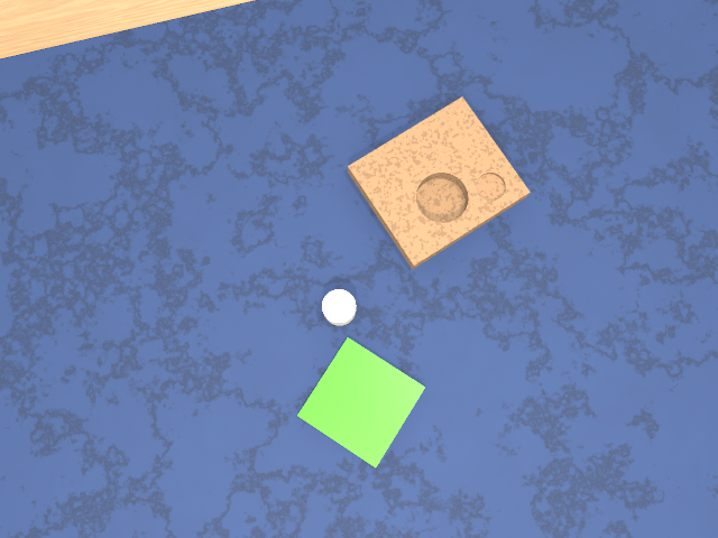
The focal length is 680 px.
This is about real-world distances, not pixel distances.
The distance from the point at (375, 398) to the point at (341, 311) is 8.1 cm.
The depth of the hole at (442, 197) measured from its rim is 1.7 cm.
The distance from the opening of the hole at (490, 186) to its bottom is 0.4 cm.
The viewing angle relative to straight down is 11°.
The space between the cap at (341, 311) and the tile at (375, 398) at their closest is 1.2 cm.
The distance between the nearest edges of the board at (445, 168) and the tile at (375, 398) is 8.3 cm.
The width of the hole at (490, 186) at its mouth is 2.6 cm.
